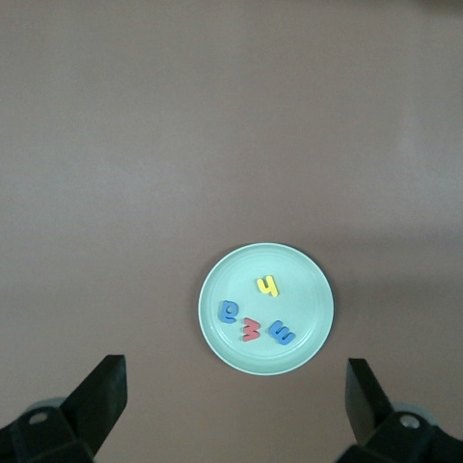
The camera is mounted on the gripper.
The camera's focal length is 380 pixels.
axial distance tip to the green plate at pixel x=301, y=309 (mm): 405
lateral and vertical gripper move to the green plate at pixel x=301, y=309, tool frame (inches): 3 to the right, 3 down
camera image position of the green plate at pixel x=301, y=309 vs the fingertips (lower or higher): higher
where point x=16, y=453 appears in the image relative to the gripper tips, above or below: below
